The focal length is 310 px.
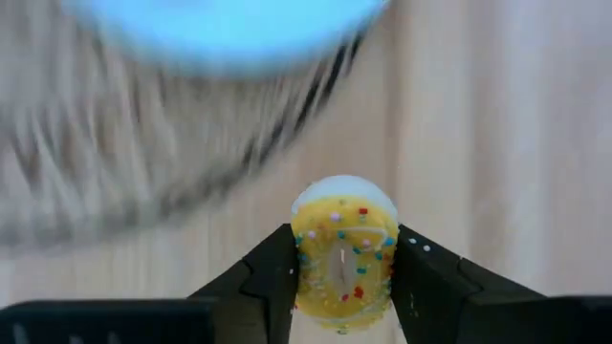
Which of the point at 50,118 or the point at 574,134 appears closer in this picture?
the point at 50,118

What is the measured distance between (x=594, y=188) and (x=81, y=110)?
0.267 m

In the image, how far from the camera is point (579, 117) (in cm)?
16.7

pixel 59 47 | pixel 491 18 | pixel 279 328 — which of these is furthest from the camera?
pixel 491 18

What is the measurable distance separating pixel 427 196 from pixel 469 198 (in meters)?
0.023

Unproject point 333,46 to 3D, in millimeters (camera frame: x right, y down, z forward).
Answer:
(12, -64, 154)

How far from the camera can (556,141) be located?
167 mm

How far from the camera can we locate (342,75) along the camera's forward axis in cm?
15.5

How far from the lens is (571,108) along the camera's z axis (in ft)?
0.548

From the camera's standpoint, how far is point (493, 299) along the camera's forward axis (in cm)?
5.5

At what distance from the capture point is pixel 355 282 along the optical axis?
88 mm

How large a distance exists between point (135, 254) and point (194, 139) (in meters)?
0.062

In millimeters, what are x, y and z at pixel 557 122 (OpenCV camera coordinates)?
(135, -29, 166)

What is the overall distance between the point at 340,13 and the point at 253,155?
7.6 cm

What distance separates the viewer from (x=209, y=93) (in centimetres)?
14.6

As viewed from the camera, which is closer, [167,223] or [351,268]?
[351,268]

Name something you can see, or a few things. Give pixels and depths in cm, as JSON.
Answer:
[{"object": "yellow sprinkled donut", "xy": [342, 260], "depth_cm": 8.7}]

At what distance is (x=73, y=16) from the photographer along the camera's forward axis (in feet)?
0.462
